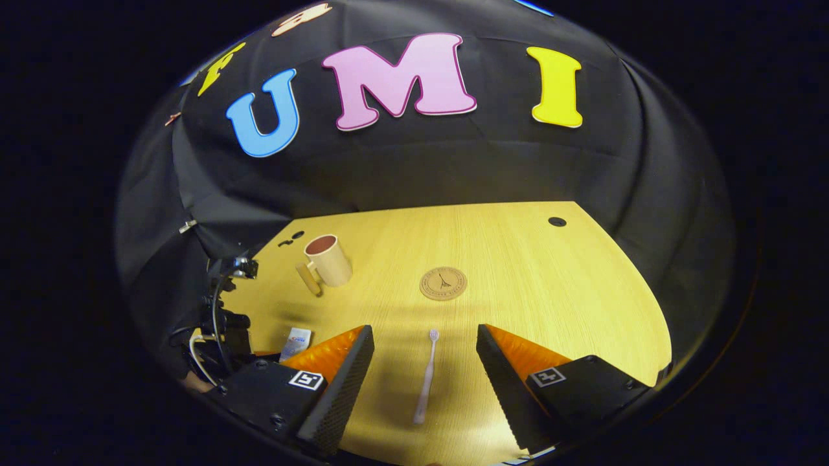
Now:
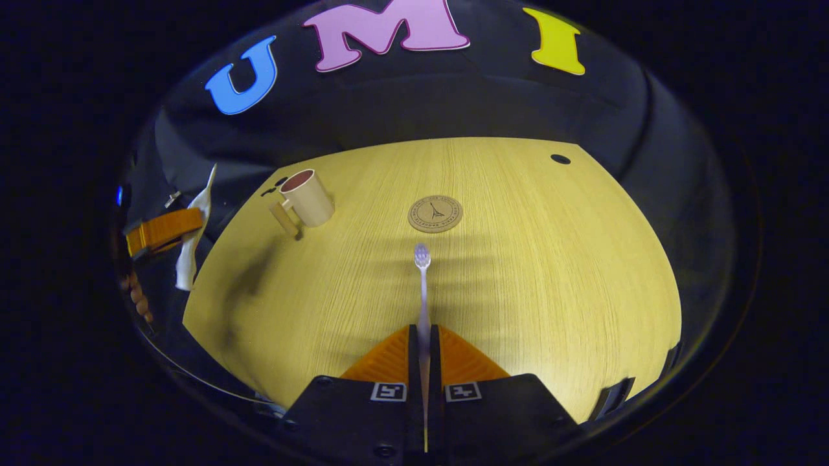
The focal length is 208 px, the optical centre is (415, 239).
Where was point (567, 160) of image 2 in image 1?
[563, 222]
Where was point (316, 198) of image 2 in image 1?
[337, 262]
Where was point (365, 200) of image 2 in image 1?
[381, 267]
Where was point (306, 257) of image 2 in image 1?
[327, 314]
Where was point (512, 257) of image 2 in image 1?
[508, 321]
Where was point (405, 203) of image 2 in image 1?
[417, 273]
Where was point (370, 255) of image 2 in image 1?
[386, 318]
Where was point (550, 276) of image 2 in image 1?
[540, 335]
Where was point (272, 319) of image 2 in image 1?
hidden
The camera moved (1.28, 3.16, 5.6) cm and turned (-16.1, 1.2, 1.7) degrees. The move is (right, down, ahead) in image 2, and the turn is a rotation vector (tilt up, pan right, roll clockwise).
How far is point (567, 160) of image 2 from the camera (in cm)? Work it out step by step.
Match in image 1: (563, 222)
Lens distortion: too large to triangulate
Depth ≈ 39.1 cm
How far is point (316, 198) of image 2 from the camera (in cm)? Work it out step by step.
Match in image 1: (337, 262)
Lens distortion: too large to triangulate
Depth ≈ 33.5 cm
